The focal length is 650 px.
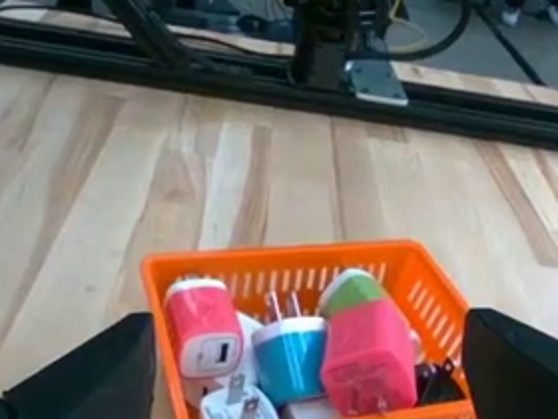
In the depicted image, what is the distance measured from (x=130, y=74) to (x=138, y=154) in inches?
5.29

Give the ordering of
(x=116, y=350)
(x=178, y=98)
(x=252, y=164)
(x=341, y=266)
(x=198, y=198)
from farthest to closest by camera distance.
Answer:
1. (x=178, y=98)
2. (x=252, y=164)
3. (x=198, y=198)
4. (x=341, y=266)
5. (x=116, y=350)

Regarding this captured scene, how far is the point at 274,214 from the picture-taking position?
18.34 inches

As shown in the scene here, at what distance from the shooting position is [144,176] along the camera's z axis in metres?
0.481

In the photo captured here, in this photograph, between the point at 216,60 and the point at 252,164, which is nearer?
the point at 252,164

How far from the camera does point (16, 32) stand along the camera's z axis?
630 mm

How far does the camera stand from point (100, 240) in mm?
407

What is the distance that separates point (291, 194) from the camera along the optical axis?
1.622ft

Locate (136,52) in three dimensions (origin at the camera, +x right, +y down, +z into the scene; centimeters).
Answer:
(-13.8, -15.1, 63.3)

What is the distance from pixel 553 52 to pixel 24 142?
11.682 ft

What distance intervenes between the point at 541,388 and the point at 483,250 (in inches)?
16.05

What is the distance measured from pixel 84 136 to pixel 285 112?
0.192 meters

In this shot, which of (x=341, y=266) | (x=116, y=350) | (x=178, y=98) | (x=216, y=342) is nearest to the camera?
(x=116, y=350)

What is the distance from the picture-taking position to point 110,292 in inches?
14.55

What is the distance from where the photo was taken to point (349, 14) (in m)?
0.575

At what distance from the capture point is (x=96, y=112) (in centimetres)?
55.3

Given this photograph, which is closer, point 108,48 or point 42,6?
point 108,48

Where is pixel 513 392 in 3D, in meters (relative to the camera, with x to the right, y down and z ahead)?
(0.032, 0.025, 0.089)

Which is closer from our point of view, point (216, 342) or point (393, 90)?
point (216, 342)

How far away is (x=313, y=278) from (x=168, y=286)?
3.15 inches

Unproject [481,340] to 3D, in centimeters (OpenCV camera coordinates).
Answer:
(3.1, 2.0, 9.9)

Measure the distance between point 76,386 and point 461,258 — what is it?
411 mm

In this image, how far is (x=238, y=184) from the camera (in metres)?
0.493
